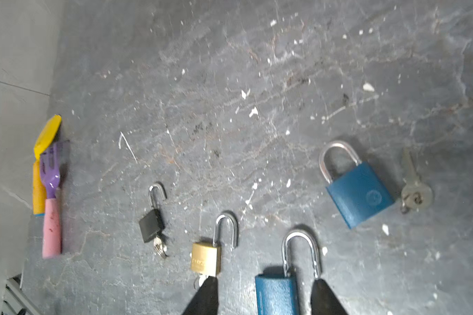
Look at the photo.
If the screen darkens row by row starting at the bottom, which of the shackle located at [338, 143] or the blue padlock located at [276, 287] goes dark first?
the blue padlock
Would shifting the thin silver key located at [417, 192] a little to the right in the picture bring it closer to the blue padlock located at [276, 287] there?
no
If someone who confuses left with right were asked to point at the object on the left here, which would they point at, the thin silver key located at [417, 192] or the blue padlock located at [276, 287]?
the thin silver key
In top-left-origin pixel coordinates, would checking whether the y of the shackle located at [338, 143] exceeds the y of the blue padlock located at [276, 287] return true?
no
